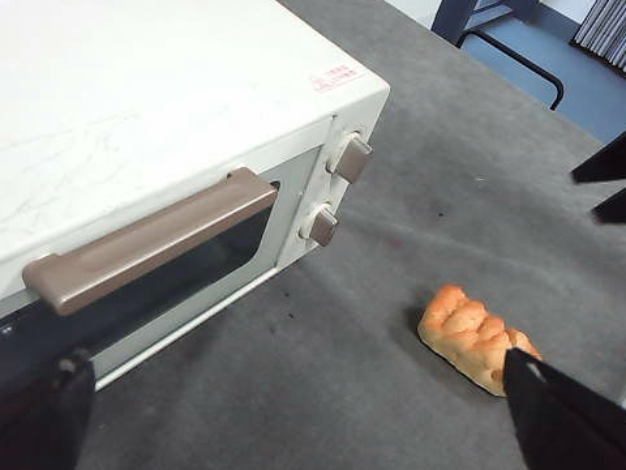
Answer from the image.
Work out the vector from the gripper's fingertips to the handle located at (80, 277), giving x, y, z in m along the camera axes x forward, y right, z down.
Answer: (0.135, -0.097, -0.008)
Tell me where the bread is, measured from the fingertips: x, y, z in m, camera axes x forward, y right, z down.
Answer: (0.382, 0.132, 0.058)
